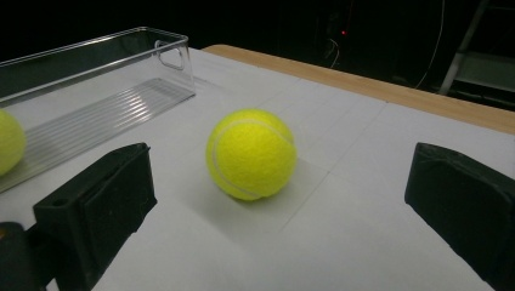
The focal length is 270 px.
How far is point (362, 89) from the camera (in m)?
0.375
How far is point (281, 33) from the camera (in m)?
1.332
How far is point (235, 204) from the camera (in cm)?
19.9
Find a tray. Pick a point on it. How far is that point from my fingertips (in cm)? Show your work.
Where the fingertips would meet: at (277, 160), depth: about 11.2 cm
Tray: at (109, 91), depth: about 25.5 cm
Ahead = object depth - fingertip depth = 25.5 - 11.2 = 14.3 cm
Right of the fingertips: about -15.1 cm
Down from the fingertips: about -5.9 cm
Distance = sqrt(ahead^2 + right^2 + down^2) = sqrt(14.3^2 + (-15.1)^2 + (-5.9)^2) = 21.6 cm
